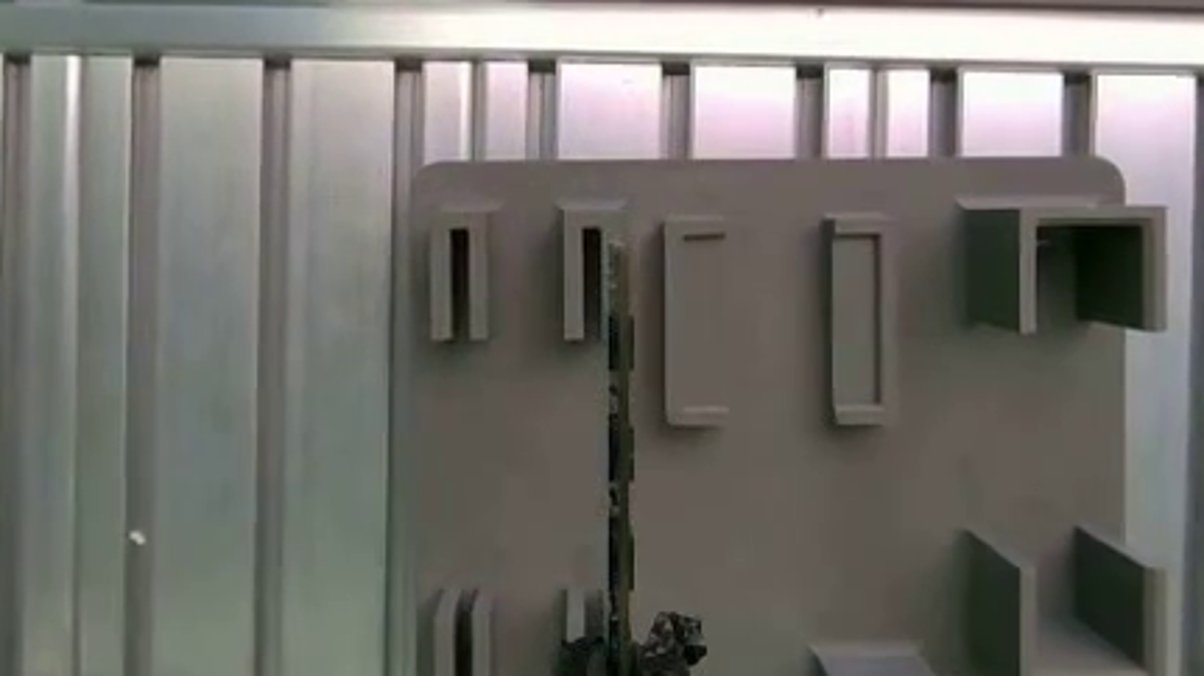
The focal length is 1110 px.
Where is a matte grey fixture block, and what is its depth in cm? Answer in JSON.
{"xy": [839, 431], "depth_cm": 32.1}
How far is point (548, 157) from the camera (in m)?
0.33
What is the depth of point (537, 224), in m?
0.32
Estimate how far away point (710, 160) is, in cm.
32.1
